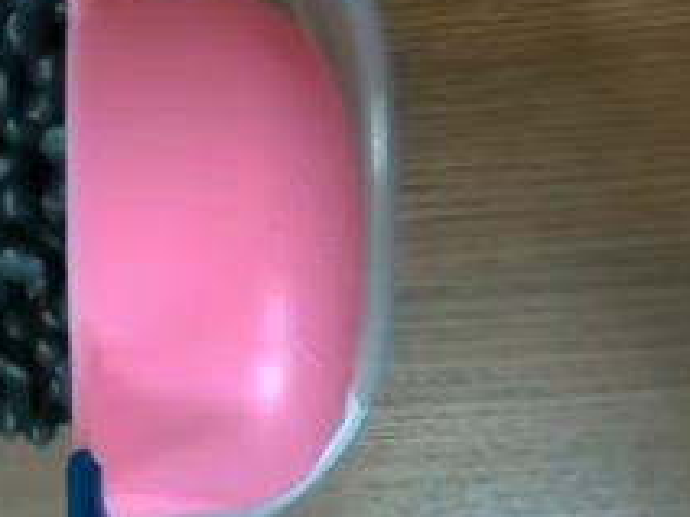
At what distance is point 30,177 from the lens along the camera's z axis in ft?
0.60

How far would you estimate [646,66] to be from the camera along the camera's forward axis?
10.30 inches

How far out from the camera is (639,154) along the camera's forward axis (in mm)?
268

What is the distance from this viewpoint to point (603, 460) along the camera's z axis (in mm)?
292

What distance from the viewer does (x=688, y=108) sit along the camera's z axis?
268mm

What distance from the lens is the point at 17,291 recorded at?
0.19 metres

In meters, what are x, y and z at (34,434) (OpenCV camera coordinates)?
(-0.059, 0.034, 0.194)

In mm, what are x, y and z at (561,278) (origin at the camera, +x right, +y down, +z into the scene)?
(50, 5, 272)

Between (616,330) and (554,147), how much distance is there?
0.168ft

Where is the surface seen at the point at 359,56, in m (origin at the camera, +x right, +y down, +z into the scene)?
(0.001, -0.031, 0.170)

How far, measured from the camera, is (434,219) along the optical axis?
0.844 ft

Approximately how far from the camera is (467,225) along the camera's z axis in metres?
0.26

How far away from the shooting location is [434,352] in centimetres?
26.8
